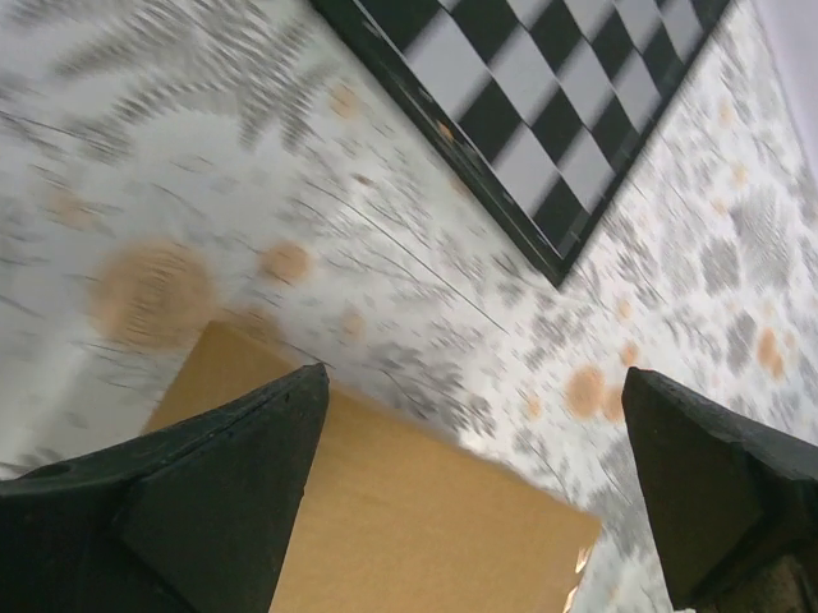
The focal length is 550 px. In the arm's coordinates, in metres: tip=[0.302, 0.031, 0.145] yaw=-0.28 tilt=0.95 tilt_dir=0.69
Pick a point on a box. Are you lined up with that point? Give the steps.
Box: at (431, 535)
Spot straight below the gripper: (287, 320)
Error right in the picture ≈ 0.019 m
Error up in the picture ≈ -0.073 m
Picture right, in the arm's axes = (cos(yaw), sin(yaw)) = (cos(-0.28), sin(-0.28)) = (0.961, -0.276)
Picture up, in the arm's axes = (-sin(yaw), cos(yaw)) = (0.276, 0.961)
Move = error right × picture right + error up × picture up = 0.019 × (0.961, -0.276) + (-0.073) × (0.276, 0.961) = (-0.002, -0.075) m
New position = tip + move = (0.302, 0.031) + (-0.002, -0.075) = (0.300, -0.044) m
Distance to move = √((-0.002)² + (-0.075)²) = 0.075 m
Lined up (within 0.02 m)? 0.075 ≥ 0.02, so no
